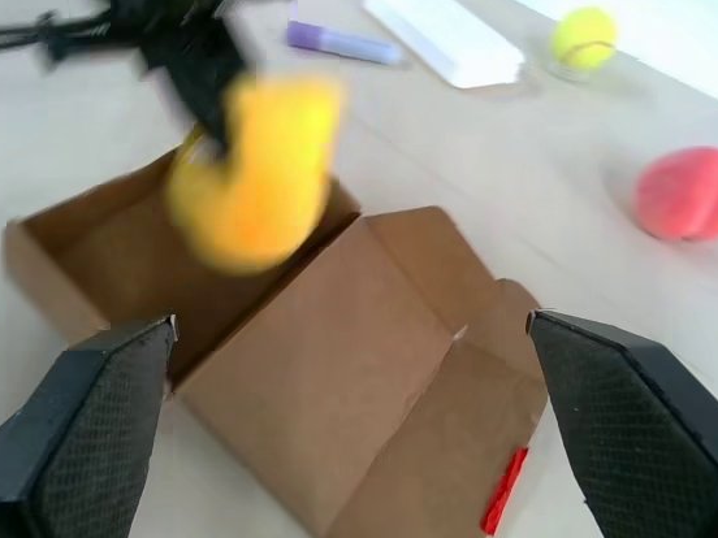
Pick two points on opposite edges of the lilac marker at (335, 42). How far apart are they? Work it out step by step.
Physical size ≈ 11.4 cm
Endpoints: (287, 33), (401, 55)
Size in the image = √((401 - 287)² + (55 - 33)²) = 116 px
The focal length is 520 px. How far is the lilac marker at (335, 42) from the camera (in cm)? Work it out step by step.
Depth = focal length × physical size / size in the image = 520 × 11.4 / 116 = 51.1 cm
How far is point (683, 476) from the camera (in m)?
0.061
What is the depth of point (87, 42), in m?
0.197
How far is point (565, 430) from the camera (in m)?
0.090
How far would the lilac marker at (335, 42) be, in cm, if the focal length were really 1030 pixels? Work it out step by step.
Depth = focal length × physical size / size in the image = 1030 × 11.4 / 116 = 101.2 cm
